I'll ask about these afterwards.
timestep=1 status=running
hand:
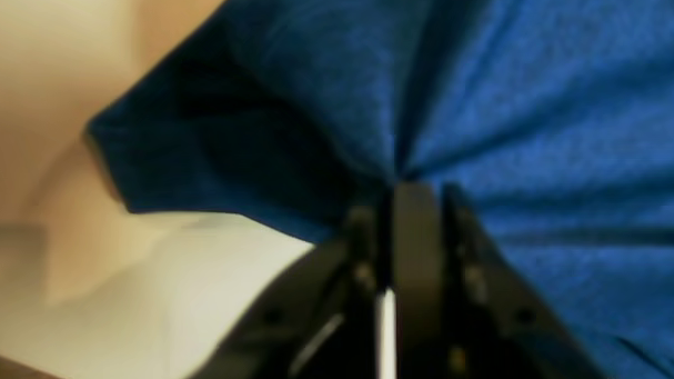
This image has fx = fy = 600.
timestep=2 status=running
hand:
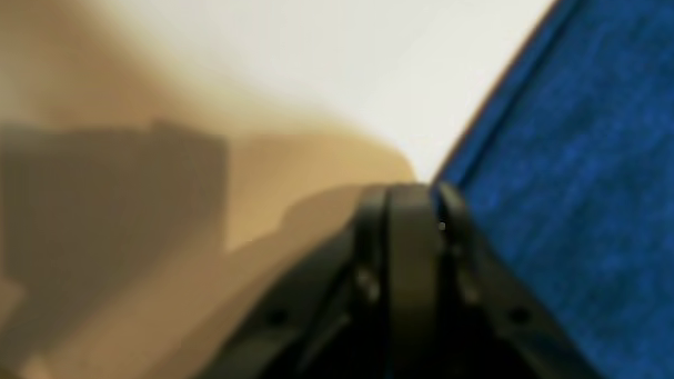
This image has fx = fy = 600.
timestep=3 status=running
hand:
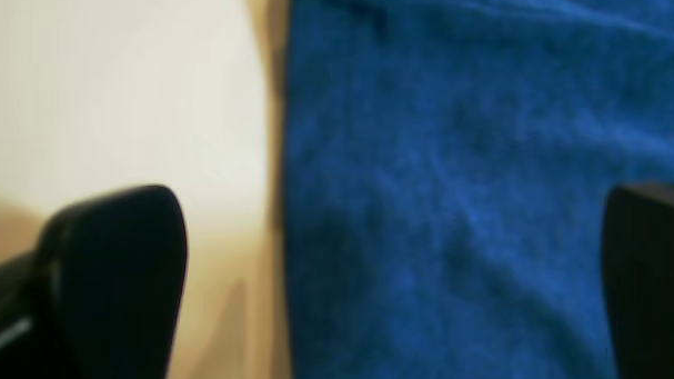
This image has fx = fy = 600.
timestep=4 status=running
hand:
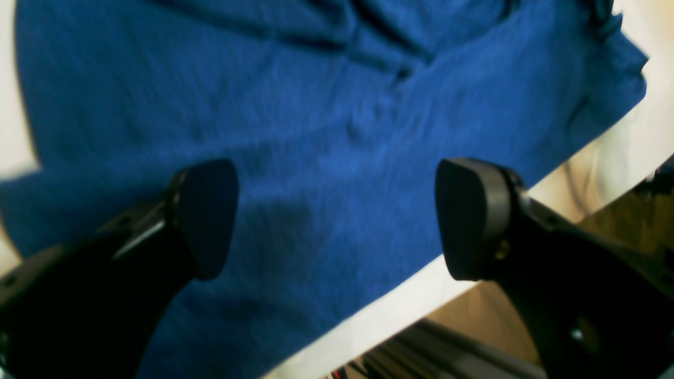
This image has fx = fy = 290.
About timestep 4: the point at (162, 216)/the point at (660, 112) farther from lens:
point at (660, 112)
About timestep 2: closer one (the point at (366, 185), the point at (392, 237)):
point at (392, 237)
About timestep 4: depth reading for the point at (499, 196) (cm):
7.0
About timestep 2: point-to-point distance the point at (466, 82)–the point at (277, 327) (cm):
6.9
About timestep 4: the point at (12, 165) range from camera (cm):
14.3
